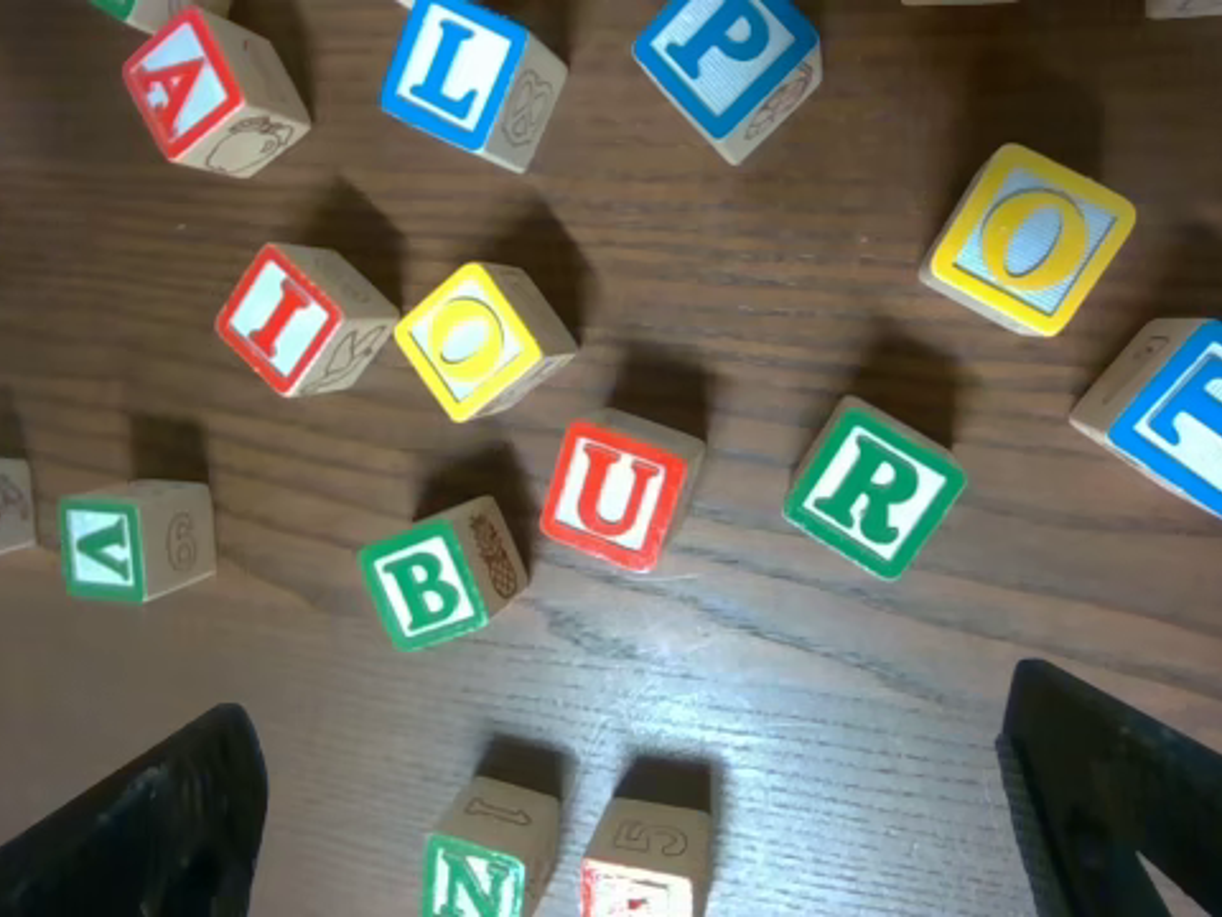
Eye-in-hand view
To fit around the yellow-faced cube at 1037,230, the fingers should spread 3.1 centimetres.
